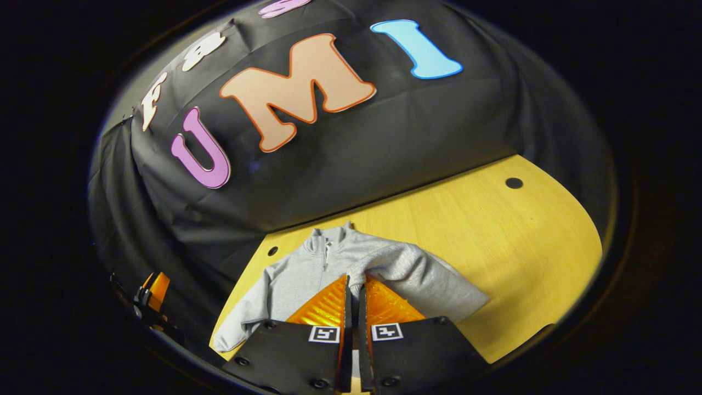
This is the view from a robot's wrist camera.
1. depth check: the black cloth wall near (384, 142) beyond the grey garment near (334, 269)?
yes
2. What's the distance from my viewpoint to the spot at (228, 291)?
71.4 cm
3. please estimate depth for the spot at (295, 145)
46.1 cm
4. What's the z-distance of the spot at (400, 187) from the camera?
53.8 cm
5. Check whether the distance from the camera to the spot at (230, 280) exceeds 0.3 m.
yes
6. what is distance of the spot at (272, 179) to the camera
52.7 cm
